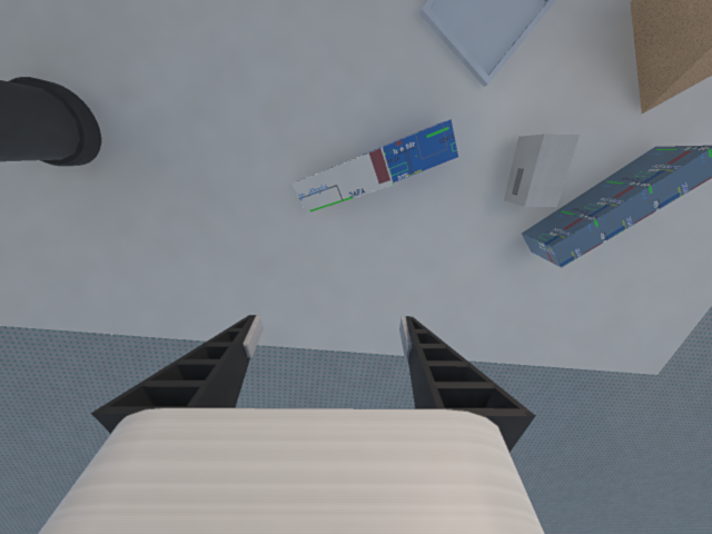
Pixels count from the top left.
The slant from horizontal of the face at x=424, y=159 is 0°.
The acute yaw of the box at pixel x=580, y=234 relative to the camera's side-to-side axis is 37°.
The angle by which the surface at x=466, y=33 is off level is 0°.
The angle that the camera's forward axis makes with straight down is 24°.
